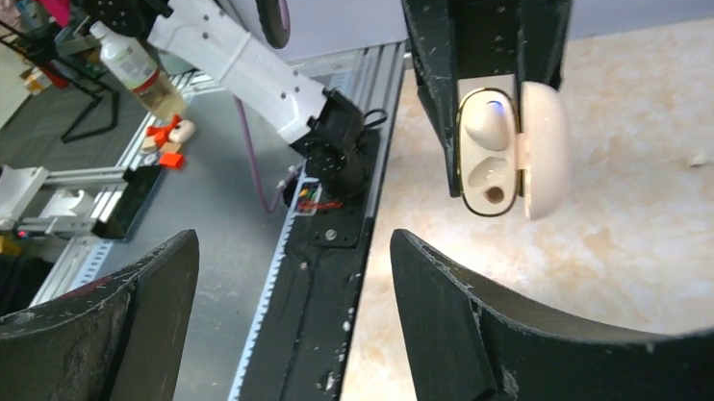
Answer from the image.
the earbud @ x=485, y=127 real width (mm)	15
